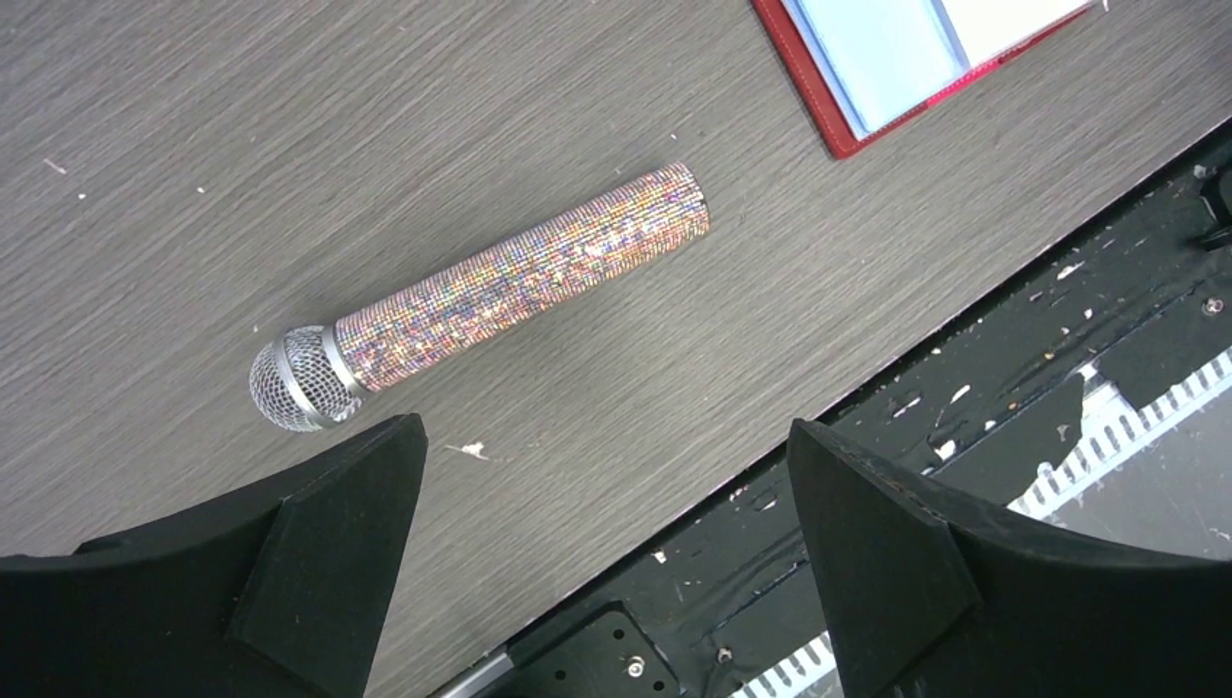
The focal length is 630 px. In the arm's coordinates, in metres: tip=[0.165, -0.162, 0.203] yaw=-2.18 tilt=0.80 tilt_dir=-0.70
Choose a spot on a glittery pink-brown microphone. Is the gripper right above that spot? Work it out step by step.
Glittery pink-brown microphone: at (509, 284)
Where the gripper would land: (575, 358)
Error right in the picture: about -0.031 m
Error up in the picture: about 0.038 m
Picture right, in the arm's axes = (cos(yaw), sin(yaw)) = (cos(-2.18), sin(-2.18)) = (-0.572, -0.820)
Picture up, in the arm's axes = (-sin(yaw), cos(yaw)) = (0.820, -0.572)
Move = error right * picture right + error up * picture up = -0.031 * (-0.572, -0.820) + 0.038 * (0.820, -0.572) = (0.049, 0.004) m
Goal = tip + move = (0.165, -0.162) + (0.049, 0.004) = (0.214, -0.158) m
Length of the move = sqrt(0.049^2 + 0.004^2) = 0.049 m
Lined up (within 0.02 m)? 0.049 >= 0.02, so no
